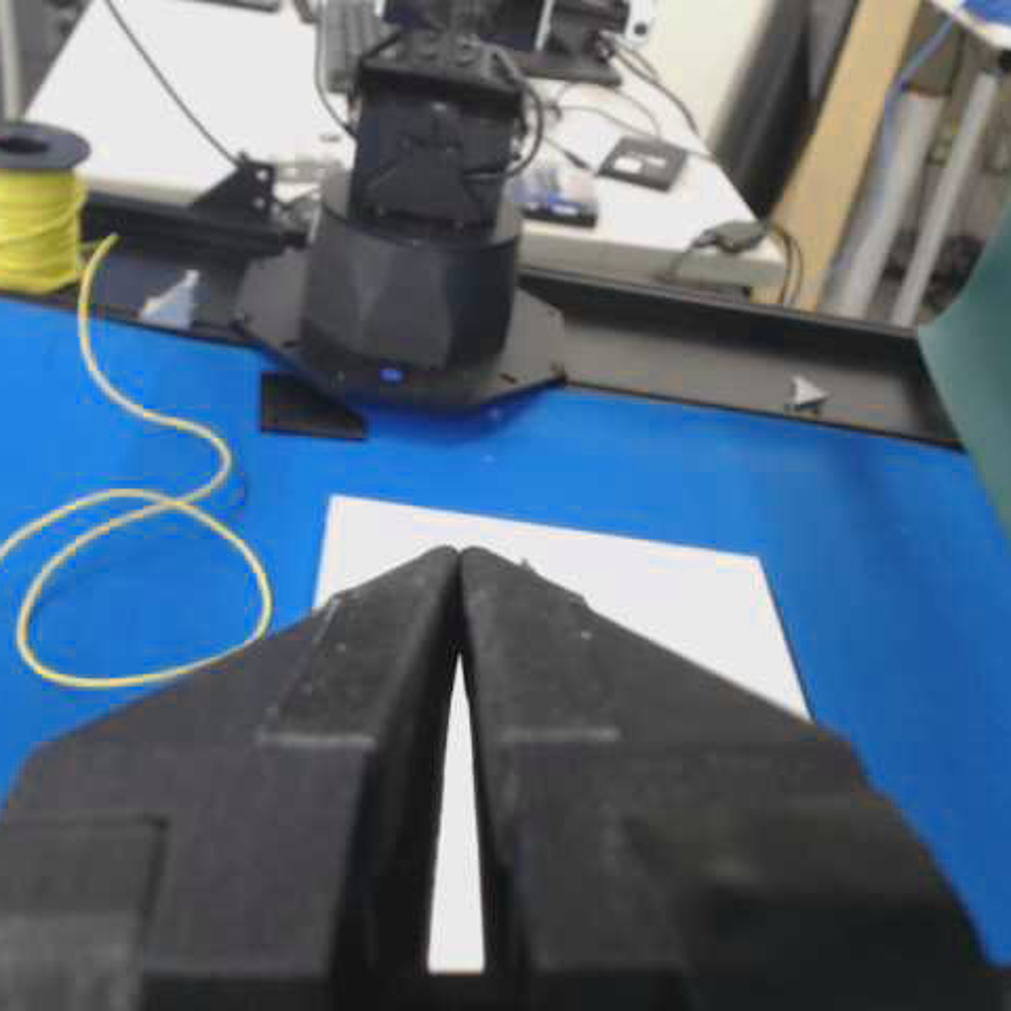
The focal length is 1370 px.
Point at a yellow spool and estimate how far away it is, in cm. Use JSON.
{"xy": [20, 201], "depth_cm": 78.0}
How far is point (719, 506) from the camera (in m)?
0.742
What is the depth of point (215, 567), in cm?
61.3
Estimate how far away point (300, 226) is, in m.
0.944
